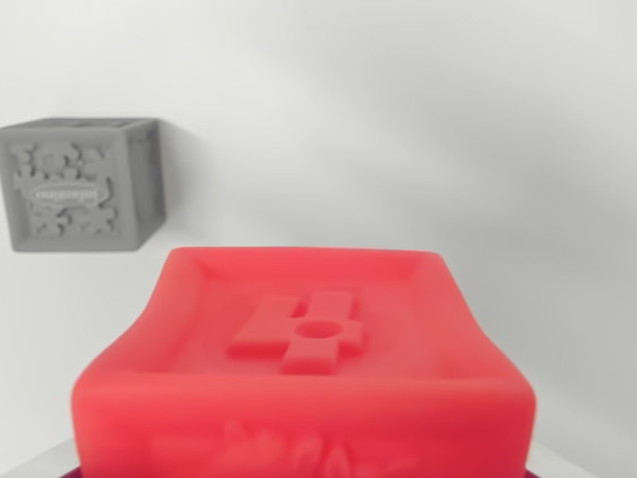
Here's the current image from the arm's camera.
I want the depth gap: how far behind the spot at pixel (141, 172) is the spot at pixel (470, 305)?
Approximately 5.2 centimeters.

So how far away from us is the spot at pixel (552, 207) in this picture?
I'd say 29.9 centimeters.

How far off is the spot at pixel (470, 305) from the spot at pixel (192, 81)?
About 18.8 centimeters apart.

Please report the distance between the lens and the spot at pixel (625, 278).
Depth: 30.9 centimeters.

